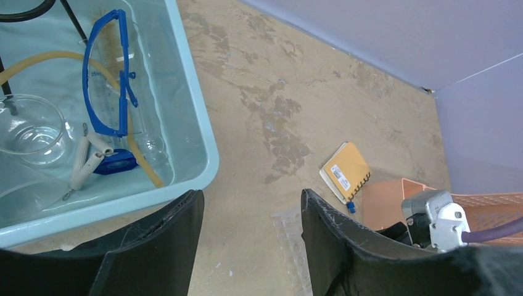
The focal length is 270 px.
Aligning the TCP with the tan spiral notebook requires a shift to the right.
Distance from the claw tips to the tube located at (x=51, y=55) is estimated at 11.1 inches.
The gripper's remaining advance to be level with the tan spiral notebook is 9.0 inches.
